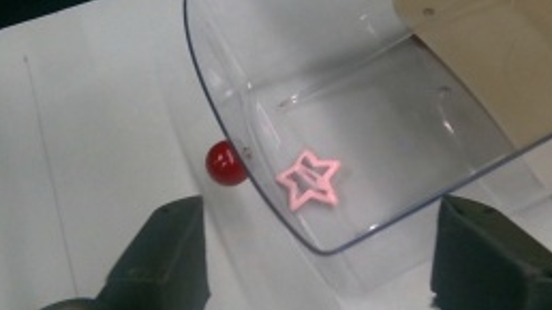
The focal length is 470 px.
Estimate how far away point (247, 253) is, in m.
0.19
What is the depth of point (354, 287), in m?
0.18
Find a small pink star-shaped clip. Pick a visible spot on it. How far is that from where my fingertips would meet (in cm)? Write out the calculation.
Where the fingertips would meet: pixel (316, 232), depth ~ 11.2 cm
Small pink star-shaped clip: pixel (309, 174), depth ~ 20.3 cm
Ahead = object depth - fingertip depth = 20.3 - 11.2 = 9.1 cm
Right of the fingertips ~ 0.4 cm
Down from the fingertips ~ -2.0 cm
Distance = sqrt(ahead**2 + right**2 + down**2) = sqrt(9.1**2 + 0.4**2 + (-2.0)**2) = 9.3 cm
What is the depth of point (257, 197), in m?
0.20
